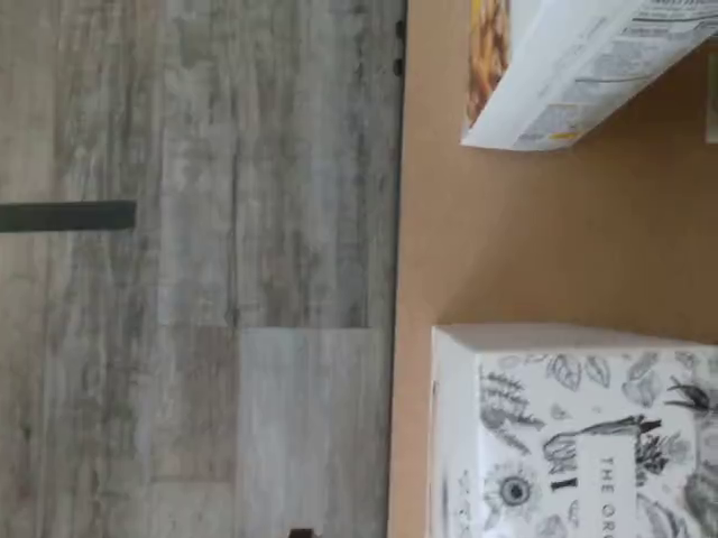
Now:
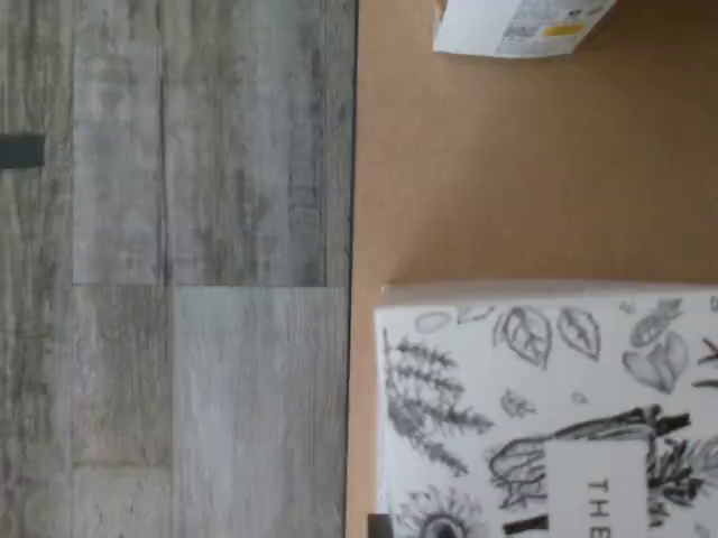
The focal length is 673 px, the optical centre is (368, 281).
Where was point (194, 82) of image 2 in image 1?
[261, 159]
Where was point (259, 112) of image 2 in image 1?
[314, 184]
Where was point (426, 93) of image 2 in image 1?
[457, 177]
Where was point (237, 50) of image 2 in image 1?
[296, 134]
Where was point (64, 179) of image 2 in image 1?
[152, 238]
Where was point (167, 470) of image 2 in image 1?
[231, 483]
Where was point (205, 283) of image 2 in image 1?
[267, 324]
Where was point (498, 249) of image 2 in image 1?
[514, 300]
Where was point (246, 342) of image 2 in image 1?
[299, 374]
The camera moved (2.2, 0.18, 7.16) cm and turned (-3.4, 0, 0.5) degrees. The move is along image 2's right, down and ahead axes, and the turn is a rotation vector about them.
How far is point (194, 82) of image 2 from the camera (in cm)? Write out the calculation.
Same point in image 1: (261, 159)
Lens distortion: small
Without the rotation = (261, 159) rotated by (3.4, 0, -0.5) degrees = (258, 118)
Shift in x = 258 - 194 = 64 px
Pixels from centre = 258 - 368 = -110 px
Depth = (focal length * move right - pixels from centre * move ahead) / shift = (673 * 2.2 - (-110) * 7.16) / 64 = (1480.6 - (-787.6)) / 64 = 2268.2 / 64 = 35.4 cm
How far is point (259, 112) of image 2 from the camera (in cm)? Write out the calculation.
Same point in image 1: (314, 184)
Lens distortion: small
Without the rotation = (314, 184) rotated by (3.4, 0, -0.5) degrees = (312, 143)
Shift in x = 312 - 259 = 53 px
Pixels from centre = 312 - 368 = -56 px
Depth = (focal length * move right - pixels from centre * move ahead) / shift = (673 * 2.2 - (-56) * 7.16) / 53 = (1480.6 - (-400.96)) / 53 = 1881.56 / 53 = 35.5 cm
